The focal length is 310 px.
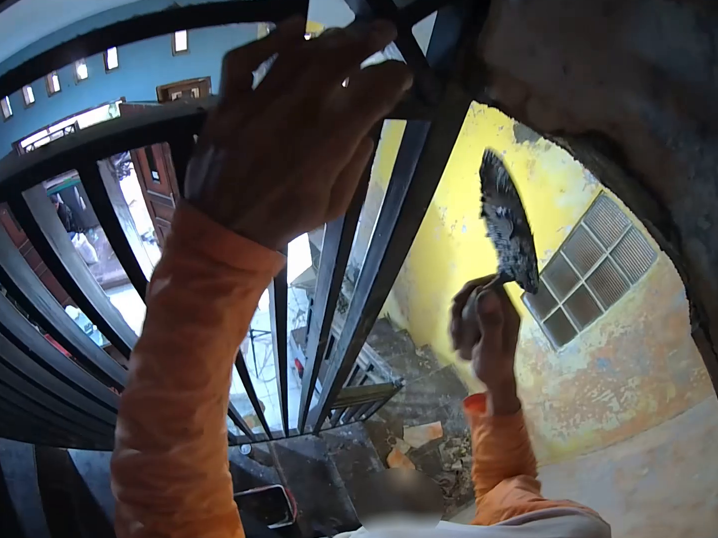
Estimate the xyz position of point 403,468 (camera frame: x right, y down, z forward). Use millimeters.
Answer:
(288, 1201, 1566)

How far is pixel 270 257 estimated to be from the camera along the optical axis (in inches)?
7.29

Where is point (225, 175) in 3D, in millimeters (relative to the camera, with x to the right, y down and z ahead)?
(-66, -48, 139)

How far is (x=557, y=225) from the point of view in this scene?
121.7 cm

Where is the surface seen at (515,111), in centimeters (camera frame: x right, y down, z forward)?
(10.5, -10.3, 16.5)

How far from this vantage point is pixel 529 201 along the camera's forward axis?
1331mm

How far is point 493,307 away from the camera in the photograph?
11.02 inches

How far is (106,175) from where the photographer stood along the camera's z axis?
0.479 feet

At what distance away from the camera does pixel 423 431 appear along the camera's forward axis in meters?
1.822

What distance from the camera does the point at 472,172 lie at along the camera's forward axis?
64.00 inches

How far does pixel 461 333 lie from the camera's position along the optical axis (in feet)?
1.120

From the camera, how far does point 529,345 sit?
150.6 centimetres
